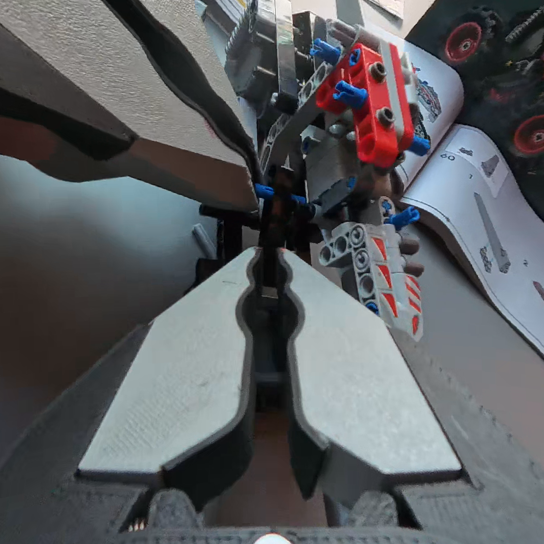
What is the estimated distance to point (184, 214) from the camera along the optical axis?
17.8 cm

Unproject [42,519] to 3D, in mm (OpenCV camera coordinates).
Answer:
(-34, 36, 55)

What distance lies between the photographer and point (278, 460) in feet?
0.49

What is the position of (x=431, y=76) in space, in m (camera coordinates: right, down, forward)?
(0.112, -0.136, 0.287)

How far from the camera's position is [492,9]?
0.882 feet

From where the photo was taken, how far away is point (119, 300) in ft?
0.49

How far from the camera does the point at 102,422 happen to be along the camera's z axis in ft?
0.23

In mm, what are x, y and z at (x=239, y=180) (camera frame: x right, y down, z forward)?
(-11, -29, 131)

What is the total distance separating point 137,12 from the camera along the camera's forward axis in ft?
0.34

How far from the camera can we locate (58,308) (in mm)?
139

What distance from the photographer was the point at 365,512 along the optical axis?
0.185 ft

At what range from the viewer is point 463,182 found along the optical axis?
268 mm
